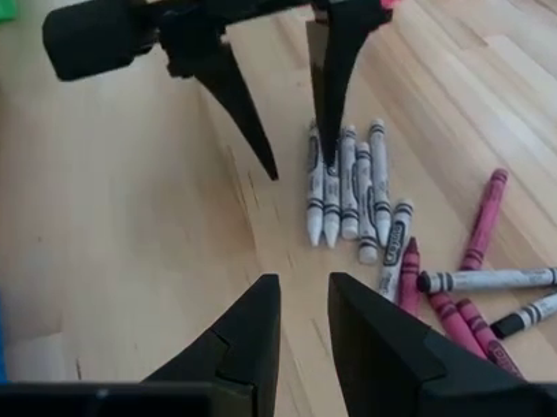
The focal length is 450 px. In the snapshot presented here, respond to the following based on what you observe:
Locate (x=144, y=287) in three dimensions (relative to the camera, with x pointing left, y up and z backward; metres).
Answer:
(0.062, -0.037, -0.202)

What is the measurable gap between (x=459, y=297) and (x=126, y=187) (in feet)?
0.581

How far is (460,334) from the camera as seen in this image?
0.192 metres

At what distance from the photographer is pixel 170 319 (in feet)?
0.635

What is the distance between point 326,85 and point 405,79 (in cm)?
13.5

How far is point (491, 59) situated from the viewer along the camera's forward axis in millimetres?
341

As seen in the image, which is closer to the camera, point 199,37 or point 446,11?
point 199,37

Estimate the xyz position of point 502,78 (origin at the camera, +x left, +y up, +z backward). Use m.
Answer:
(-0.162, 0.094, -0.326)

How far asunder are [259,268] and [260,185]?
53mm

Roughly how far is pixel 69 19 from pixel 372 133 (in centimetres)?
17.2

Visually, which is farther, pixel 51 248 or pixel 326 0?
pixel 51 248

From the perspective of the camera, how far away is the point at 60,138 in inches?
10.20

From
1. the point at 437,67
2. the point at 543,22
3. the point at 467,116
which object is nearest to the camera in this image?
the point at 467,116

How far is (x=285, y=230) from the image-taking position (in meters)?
0.228

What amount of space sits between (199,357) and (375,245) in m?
0.166

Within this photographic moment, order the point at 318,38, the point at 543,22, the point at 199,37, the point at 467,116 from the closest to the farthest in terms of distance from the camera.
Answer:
the point at 199,37, the point at 318,38, the point at 467,116, the point at 543,22

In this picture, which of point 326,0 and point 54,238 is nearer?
point 326,0

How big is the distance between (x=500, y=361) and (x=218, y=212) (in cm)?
14.6

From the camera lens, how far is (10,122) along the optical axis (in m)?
0.265

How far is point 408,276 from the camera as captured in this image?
0.207 m

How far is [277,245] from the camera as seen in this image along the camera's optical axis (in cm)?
22.2

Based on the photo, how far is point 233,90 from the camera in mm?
200

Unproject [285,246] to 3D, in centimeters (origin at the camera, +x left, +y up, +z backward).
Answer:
(-0.3, -1.9, -22.2)
